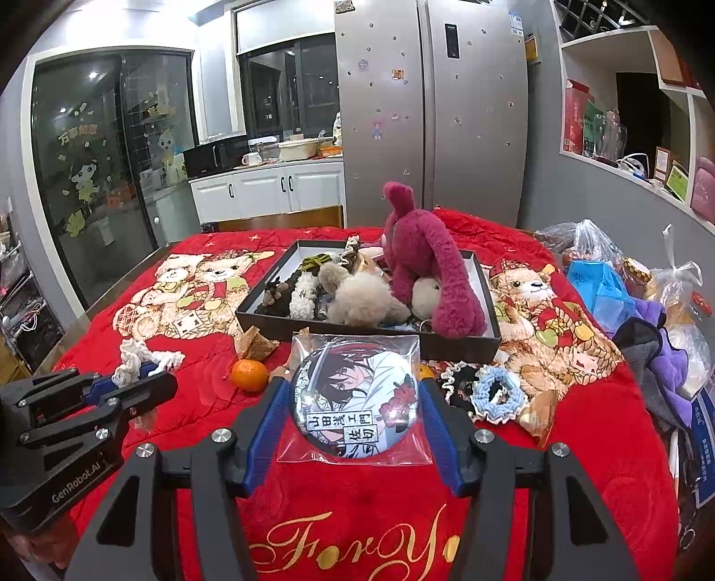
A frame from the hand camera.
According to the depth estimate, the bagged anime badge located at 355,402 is 11 cm from the camera.
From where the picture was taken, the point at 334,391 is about 11 cm away.
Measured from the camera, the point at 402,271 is 33 cm away.
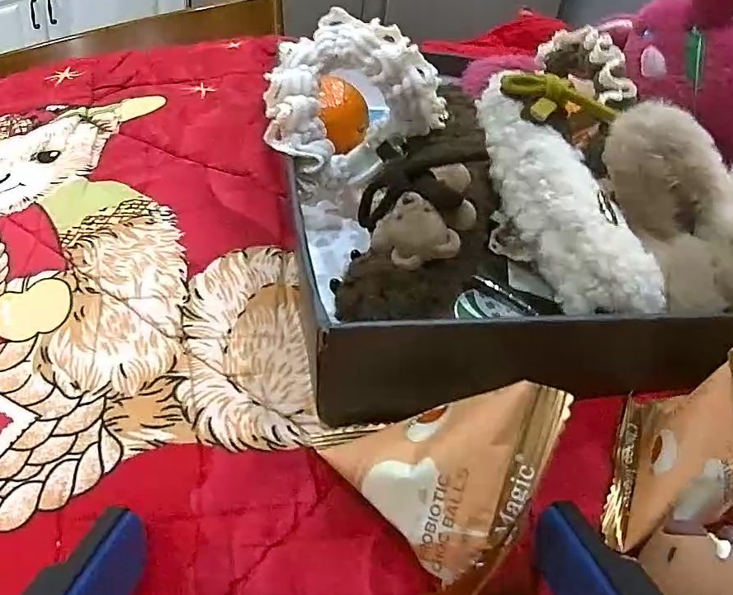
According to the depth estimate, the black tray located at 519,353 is 12 cm from the camera.
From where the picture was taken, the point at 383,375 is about 12 cm away.
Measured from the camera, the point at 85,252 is 17 cm away.
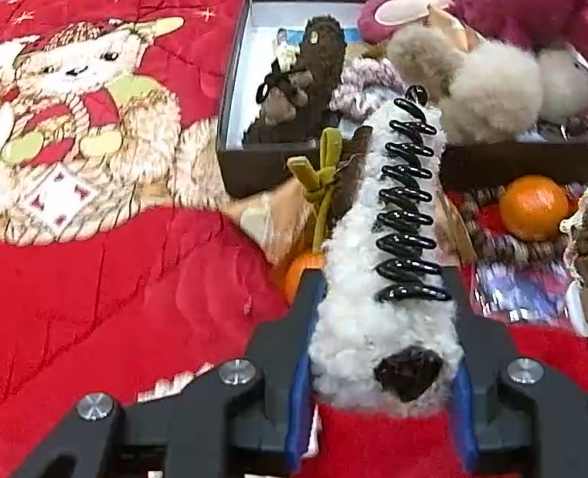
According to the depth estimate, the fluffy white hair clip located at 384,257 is 11 cm from the camera.
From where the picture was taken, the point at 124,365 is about 21 cm away.
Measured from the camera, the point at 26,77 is 37 cm away.
